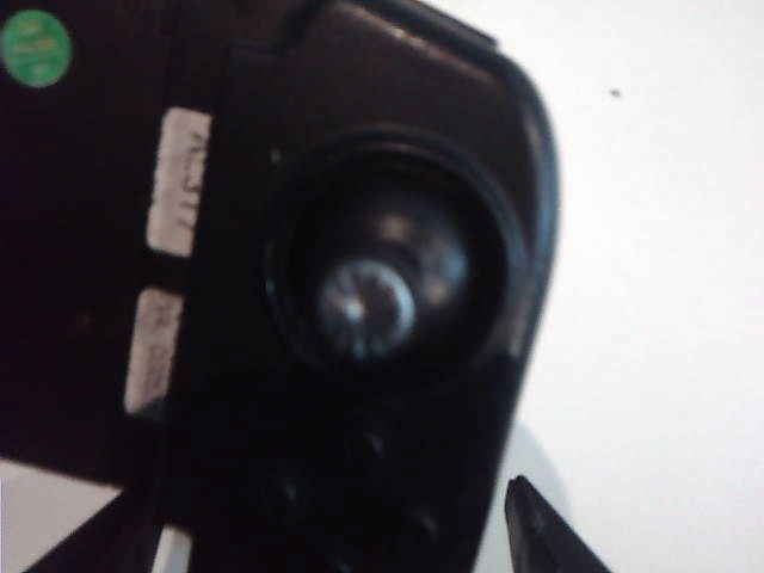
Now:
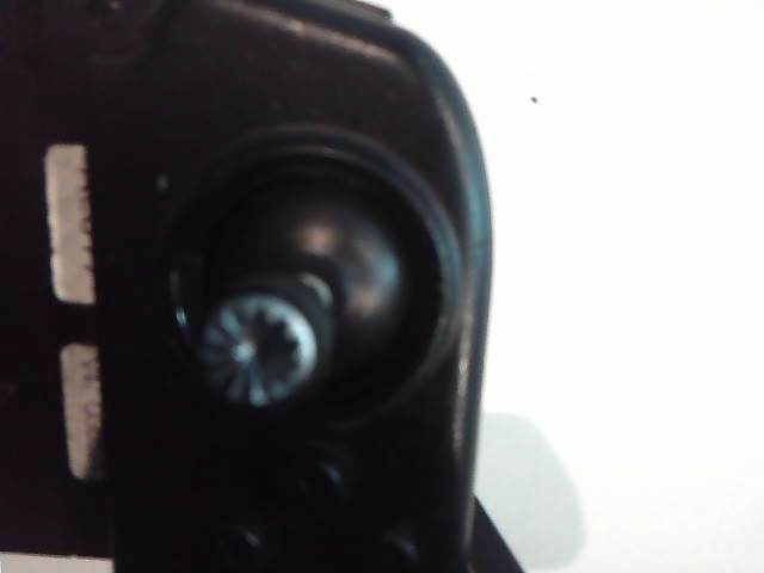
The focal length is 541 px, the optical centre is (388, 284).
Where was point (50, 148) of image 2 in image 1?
[171, 110]
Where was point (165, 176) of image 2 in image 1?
[278, 151]
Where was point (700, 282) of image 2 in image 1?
[742, 289]
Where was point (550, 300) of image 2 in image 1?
[597, 296]
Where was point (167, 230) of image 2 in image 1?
[273, 198]
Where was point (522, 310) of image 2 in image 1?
[569, 304]
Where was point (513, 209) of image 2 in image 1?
[570, 206]
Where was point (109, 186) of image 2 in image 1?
[223, 154]
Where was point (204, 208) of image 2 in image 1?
[308, 179]
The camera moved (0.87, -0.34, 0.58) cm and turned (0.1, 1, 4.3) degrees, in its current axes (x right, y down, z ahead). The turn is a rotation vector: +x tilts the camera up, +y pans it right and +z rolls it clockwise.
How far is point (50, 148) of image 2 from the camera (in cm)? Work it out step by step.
In image 1: (171, 110)
Lens distortion: small
Corrected for the turn = (171, 110) rotated by (-0.1, -1, -4.3) degrees = (148, 127)
Shift in x = 148 - 50 = 98 px
Pixels from centre = 148 - 388 = -240 px
Depth = (focal length × move right - pixels from centre × move ahead) / shift = (541 × 0.87 - (-240) × 0.58) / 98 = (470.67 - (-139.2)) / 98 = 609.87 / 98 = 6.2 cm
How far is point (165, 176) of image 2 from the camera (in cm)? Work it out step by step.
In image 1: (278, 151)
Lens distortion: small
Corrected for the turn = (278, 151) rotated by (-0.1, -1, -4.3) degrees = (259, 160)
Shift in x = 259 - 165 = 94 px
Pixels from centre = 259 - 388 = -129 px
Depth = (focal length × move right - pixels from centre × move ahead) / shift = (541 × 0.87 - (-129) × 0.58) / 94 = (470.67 - (-74.82)) / 94 = 545.49 / 94 = 5.8 cm
